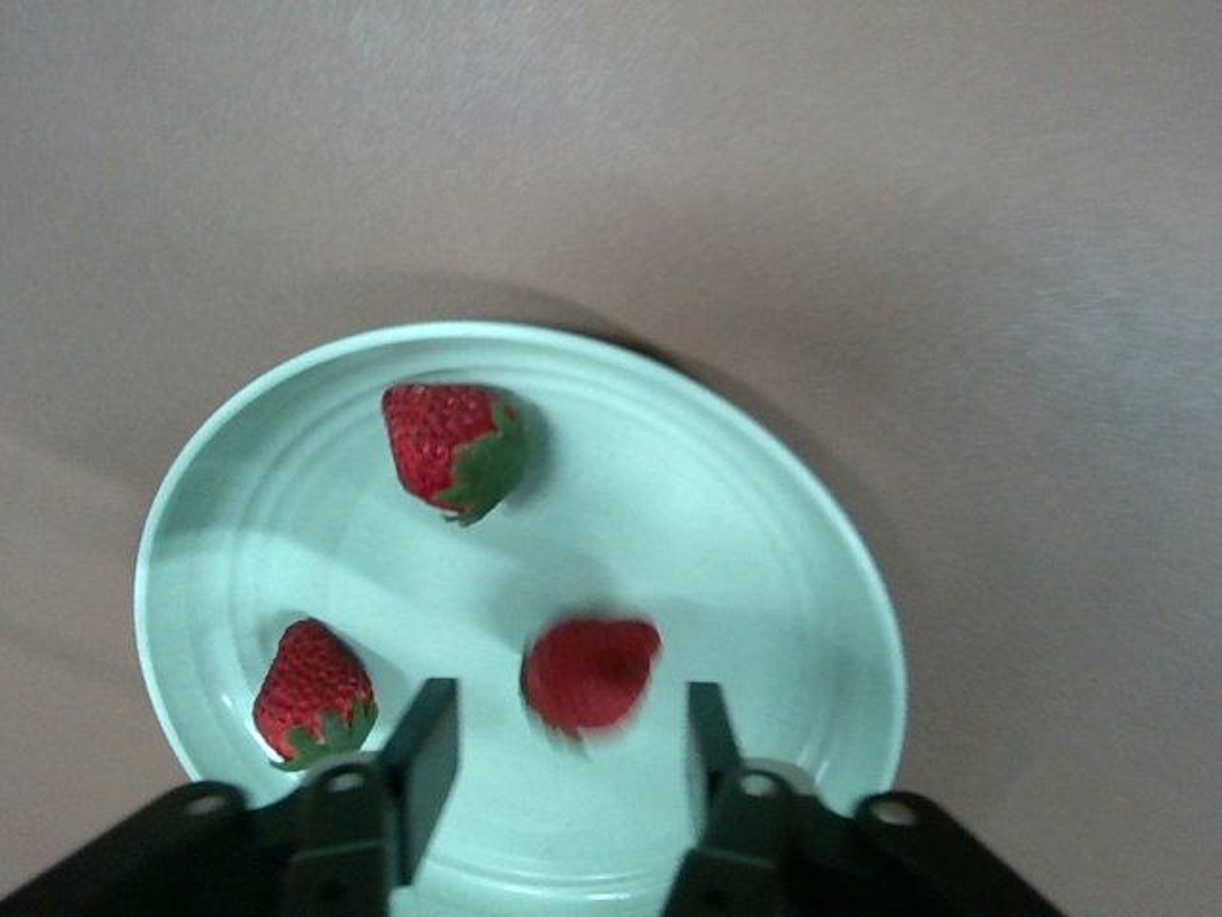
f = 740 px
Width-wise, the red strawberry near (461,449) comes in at 3.1 cm.
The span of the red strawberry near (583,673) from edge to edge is 3.5 cm.
